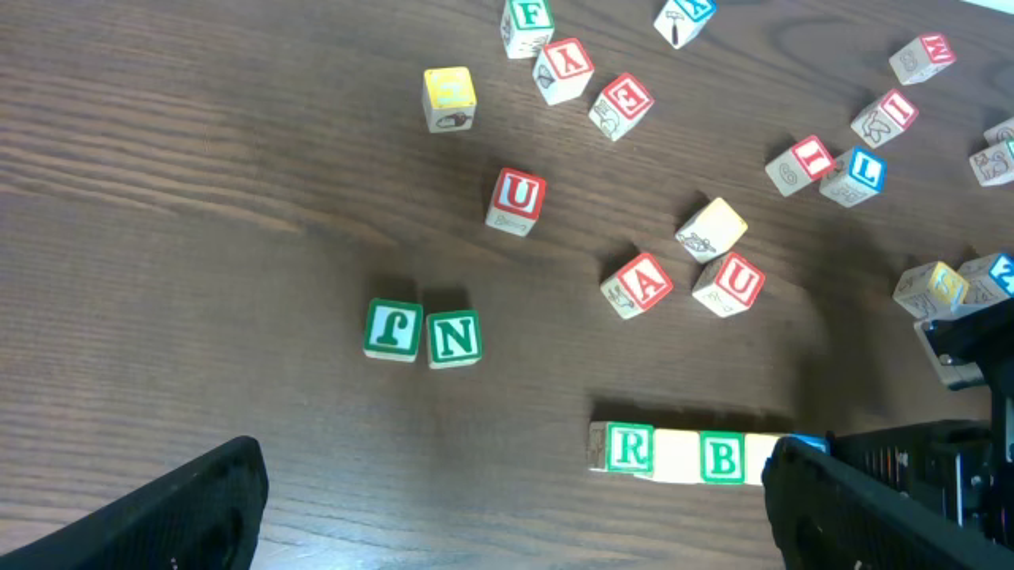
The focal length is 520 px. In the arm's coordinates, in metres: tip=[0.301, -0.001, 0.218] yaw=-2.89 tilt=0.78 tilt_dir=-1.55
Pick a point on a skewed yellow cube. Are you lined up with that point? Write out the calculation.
Skewed yellow cube: pixel (449, 92)
Where the gripper would land if it went straight down: (424, 449)
Offset right in the image ~ 0.001 m
Offset up in the image ~ 0.225 m
Image right, in the arm's axes = (cos(yaw), sin(yaw)) = (cos(-2.89), sin(-2.89)) = (-0.969, -0.249)
Image up, in the arm's axes = (-sin(yaw), cos(yaw)) = (0.249, -0.969)
Move = offset right * image right + offset up * image up = 0.001 * (-0.969, -0.249) + 0.225 * (0.249, -0.969) = (0.055, -0.218) m
New position = tip + move = (0.301, -0.001) + (0.055, -0.218) = (0.356, -0.219) m
Distance to move = sqrt(0.055**2 + (-0.218)**2) = 0.225 m
Lined up (within 0.02 m)? 0.225 >= 0.02, so no
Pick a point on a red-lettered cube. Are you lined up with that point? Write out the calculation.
Red-lettered cube: pixel (639, 284)
Where the gripper would land if it went straight down: (424, 449)
Offset right in the image ~ 0.128 m
Offset up in the image ~ 0.102 m
Image right, in the arm's axes = (cos(yaw), sin(yaw)) = (cos(-2.89), sin(-2.89)) = (-0.969, -0.249)
Image up, in the arm's axes = (-sin(yaw), cos(yaw)) = (0.249, -0.969)
Move = offset right * image right + offset up * image up = 0.128 * (-0.969, -0.249) + 0.102 * (0.249, -0.969) = (-0.099, -0.131) m
New position = tip + move = (0.301, -0.001) + (-0.099, -0.131) = (0.202, -0.132) m
Distance to move = sqrt((-0.099)**2 + (-0.131)**2) = 0.164 m
Lined up (within 0.02 m)? 0.164 >= 0.02, so no
